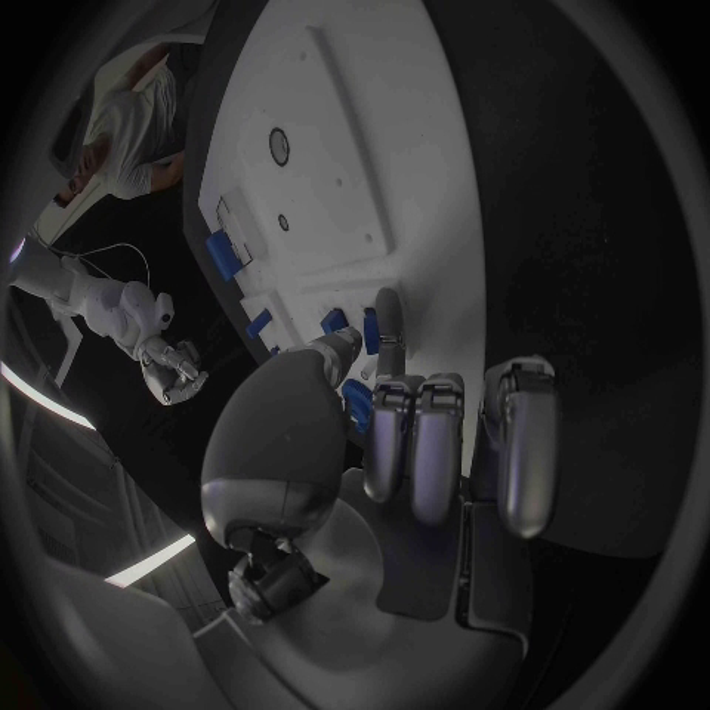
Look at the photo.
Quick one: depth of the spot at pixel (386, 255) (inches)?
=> 4.3 inches.
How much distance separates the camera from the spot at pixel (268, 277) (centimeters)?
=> 23.4 centimeters.
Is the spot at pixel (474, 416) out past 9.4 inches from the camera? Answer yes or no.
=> No.
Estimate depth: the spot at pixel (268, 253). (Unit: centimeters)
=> 20.1 centimeters.
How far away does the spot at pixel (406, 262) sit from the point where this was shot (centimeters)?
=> 11.1 centimeters.
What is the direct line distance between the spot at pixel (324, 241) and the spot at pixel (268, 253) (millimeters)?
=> 109 millimeters.
